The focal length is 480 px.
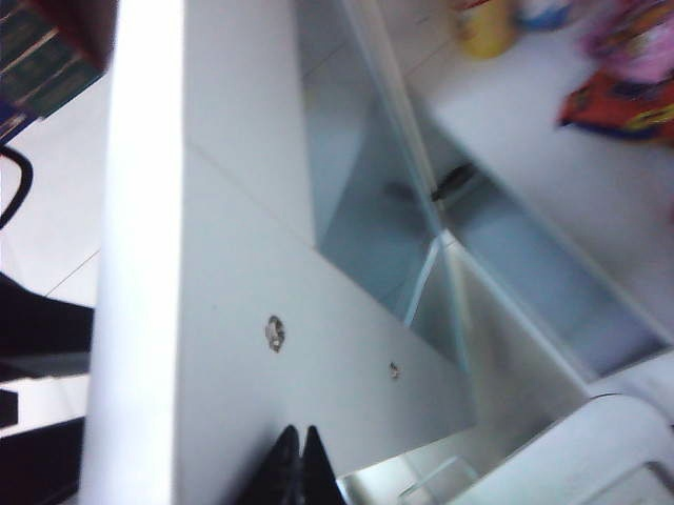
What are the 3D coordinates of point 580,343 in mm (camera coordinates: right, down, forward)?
(384, 150, 778)

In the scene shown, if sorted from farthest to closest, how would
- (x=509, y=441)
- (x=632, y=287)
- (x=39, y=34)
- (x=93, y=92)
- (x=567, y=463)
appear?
(x=93, y=92)
(x=39, y=34)
(x=509, y=441)
(x=567, y=463)
(x=632, y=287)

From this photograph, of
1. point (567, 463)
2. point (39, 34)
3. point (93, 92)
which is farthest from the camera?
point (93, 92)

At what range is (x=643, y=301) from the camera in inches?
16.23

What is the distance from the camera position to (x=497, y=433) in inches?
32.72

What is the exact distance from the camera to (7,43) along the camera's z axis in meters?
1.122

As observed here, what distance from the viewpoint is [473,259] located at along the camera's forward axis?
0.917 m

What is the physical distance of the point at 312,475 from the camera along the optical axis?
0.080 meters

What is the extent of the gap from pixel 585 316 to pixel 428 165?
35.6cm

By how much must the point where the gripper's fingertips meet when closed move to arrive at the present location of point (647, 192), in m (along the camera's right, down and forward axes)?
(0.283, -0.090, 0.338)

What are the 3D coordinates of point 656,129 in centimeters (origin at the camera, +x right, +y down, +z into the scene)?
(25.0, -9.7, 38.4)

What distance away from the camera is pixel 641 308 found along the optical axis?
413mm

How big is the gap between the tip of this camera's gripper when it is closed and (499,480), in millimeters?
473

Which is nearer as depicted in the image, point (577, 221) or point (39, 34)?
point (577, 221)

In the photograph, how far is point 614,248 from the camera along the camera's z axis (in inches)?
16.95

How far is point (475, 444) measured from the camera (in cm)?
83.6

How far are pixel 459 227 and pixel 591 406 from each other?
0.480m

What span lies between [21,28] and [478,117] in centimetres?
114.2

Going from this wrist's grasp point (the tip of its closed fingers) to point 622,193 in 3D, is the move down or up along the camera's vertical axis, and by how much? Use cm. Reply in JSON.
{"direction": "up", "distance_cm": 9.0}

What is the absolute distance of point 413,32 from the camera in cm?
51.2

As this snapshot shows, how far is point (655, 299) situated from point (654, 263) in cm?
3.1

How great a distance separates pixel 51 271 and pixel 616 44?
124.7 cm

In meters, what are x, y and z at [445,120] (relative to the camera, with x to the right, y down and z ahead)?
(0.114, -0.145, 0.532)

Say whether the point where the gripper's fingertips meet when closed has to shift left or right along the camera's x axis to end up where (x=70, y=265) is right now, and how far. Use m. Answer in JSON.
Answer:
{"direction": "left", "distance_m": 0.655}

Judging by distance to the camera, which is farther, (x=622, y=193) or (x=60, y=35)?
(x=60, y=35)

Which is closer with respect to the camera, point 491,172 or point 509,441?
point 491,172

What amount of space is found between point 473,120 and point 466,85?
0.149ft
